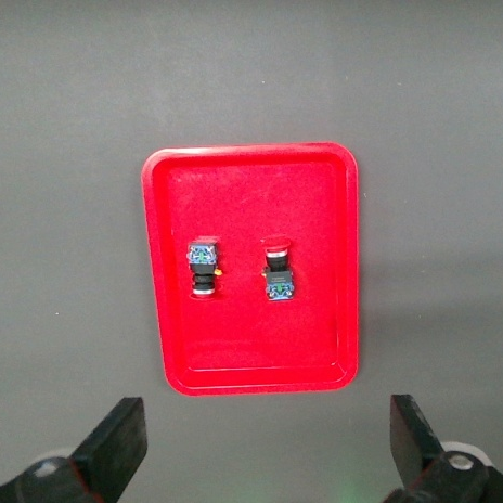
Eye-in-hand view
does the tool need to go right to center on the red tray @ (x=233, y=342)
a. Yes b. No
b
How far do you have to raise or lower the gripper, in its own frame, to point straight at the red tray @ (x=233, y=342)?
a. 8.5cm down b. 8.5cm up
a
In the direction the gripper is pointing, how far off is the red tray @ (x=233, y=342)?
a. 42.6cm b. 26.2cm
a
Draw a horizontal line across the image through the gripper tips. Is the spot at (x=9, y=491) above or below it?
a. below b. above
a
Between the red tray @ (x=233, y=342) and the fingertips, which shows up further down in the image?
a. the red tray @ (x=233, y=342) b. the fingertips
b
